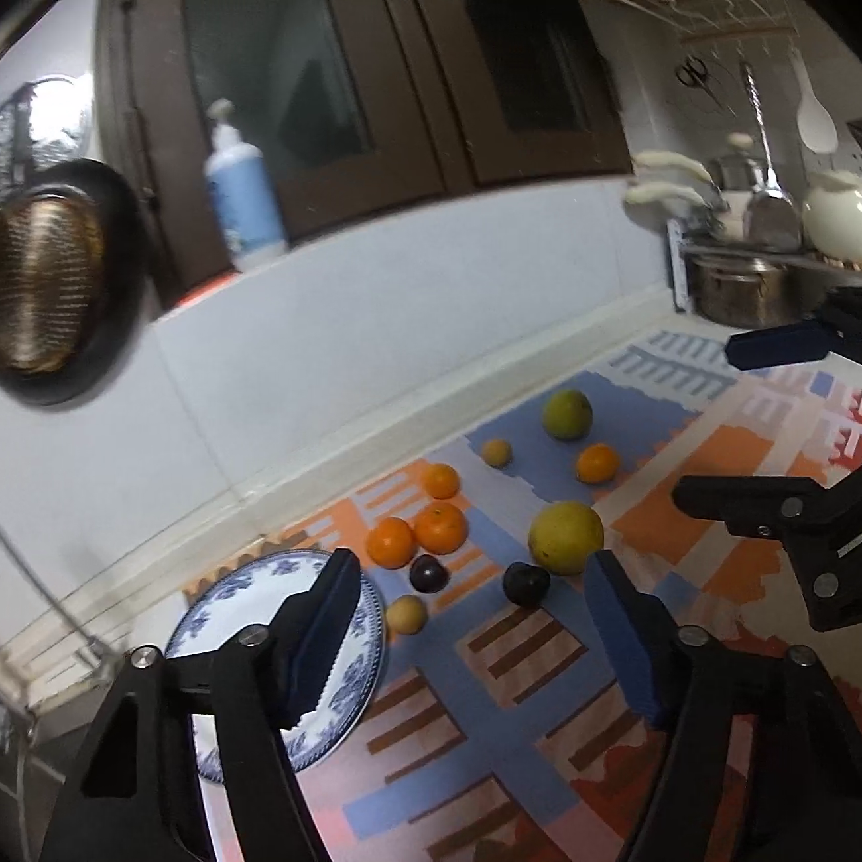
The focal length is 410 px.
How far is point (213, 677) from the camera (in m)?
0.06
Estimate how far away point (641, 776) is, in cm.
13.7
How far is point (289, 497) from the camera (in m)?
0.39
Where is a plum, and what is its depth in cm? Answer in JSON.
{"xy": [526, 584], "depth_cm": 24.0}
